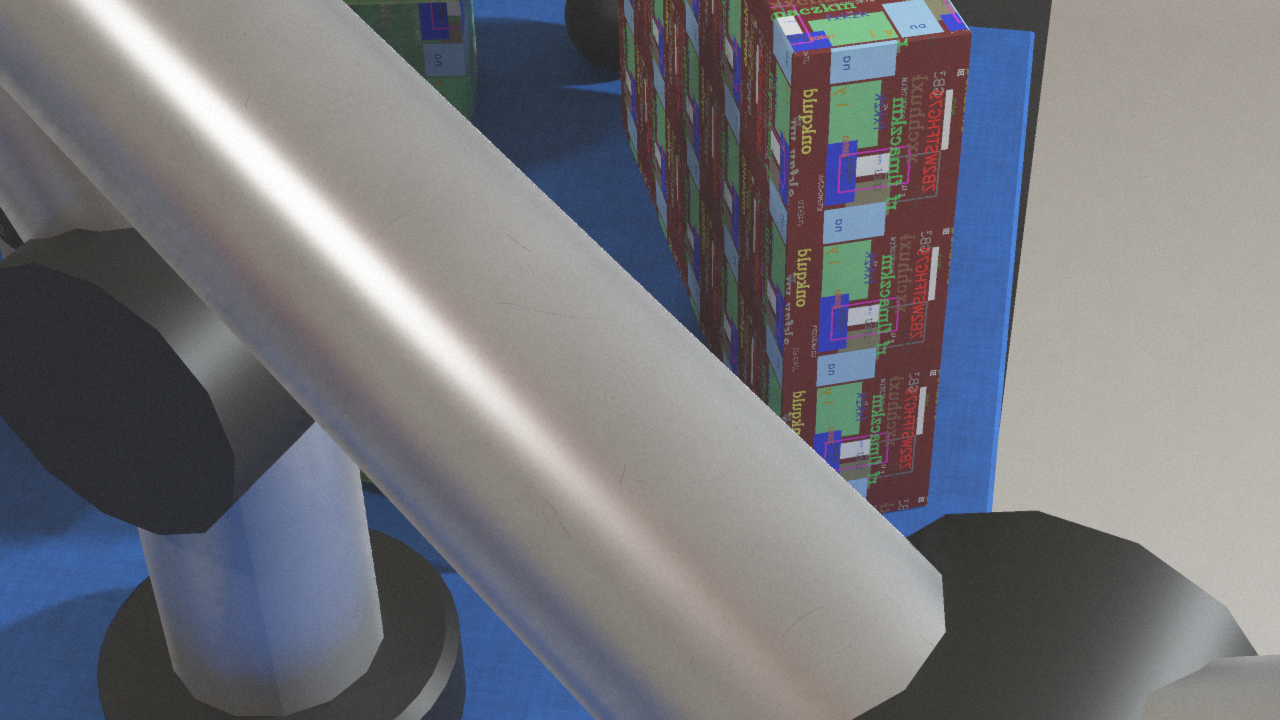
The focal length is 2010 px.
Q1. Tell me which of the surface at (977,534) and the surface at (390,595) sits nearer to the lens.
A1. The surface at (977,534).

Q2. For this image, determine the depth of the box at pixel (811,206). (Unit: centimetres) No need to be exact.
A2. 64 cm.

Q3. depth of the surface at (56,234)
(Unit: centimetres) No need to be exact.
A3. 52 cm.

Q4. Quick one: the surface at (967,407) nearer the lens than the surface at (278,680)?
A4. Nope.

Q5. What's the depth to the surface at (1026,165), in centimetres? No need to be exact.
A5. 124 cm.

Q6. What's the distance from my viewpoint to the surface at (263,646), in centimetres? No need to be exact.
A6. 60 cm.

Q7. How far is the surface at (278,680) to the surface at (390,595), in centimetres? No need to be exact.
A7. 6 cm.

